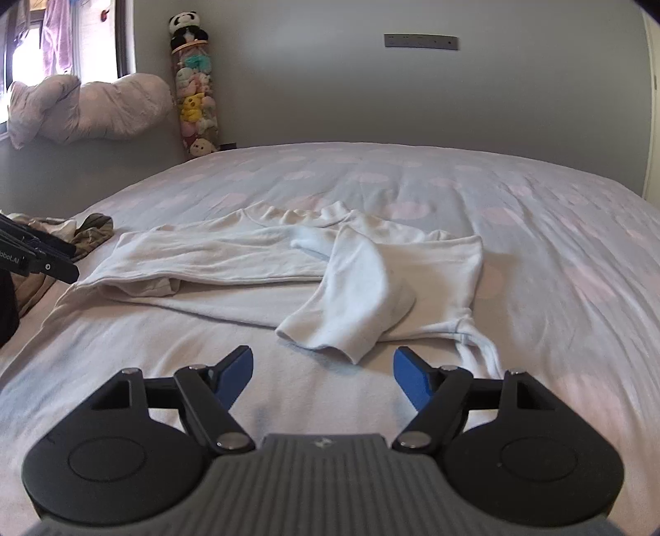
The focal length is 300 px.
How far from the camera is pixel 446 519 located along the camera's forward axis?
0.035m

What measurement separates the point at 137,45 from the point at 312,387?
228.6cm

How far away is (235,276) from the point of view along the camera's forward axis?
300mm

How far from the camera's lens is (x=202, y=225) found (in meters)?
0.411

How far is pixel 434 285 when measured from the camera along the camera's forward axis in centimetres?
26.4

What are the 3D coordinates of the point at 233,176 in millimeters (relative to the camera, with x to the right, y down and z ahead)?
(-217, -240, 683)

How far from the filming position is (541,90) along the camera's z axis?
122.6 cm

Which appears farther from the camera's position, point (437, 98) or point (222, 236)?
point (437, 98)

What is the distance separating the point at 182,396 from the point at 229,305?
19.5cm

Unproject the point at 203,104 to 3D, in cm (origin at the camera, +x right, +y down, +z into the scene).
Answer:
(-83.5, -119.6, 177.5)

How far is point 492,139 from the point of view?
4.902 ft

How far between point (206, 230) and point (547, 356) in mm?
421

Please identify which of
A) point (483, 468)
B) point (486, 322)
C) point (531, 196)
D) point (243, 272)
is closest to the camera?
point (483, 468)

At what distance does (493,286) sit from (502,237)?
0.121 metres

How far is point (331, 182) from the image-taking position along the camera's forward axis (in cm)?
57.3

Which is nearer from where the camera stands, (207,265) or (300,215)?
(207,265)

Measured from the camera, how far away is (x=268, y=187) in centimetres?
57.1

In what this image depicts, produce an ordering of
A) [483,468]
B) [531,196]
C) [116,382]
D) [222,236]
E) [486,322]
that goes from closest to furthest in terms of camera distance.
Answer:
[483,468] < [116,382] < [486,322] < [222,236] < [531,196]

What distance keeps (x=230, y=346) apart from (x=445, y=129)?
1.807 meters

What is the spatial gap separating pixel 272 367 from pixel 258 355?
0.67 inches

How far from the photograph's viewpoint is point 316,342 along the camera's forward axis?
0.209 metres

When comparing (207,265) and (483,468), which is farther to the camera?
(207,265)

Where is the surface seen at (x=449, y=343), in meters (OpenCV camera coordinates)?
(0.089, 0.048, 0.206)
